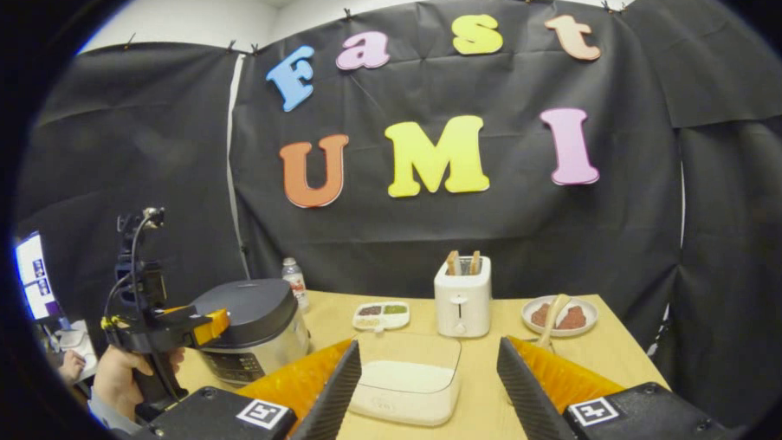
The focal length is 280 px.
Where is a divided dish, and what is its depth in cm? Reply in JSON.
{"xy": [382, 315], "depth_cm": 75.8}
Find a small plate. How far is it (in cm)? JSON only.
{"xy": [565, 320], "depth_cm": 61.1}
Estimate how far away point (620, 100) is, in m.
0.72
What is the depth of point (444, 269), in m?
0.71
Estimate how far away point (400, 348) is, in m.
0.53
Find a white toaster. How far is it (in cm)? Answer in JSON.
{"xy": [462, 306], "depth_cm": 60.1}
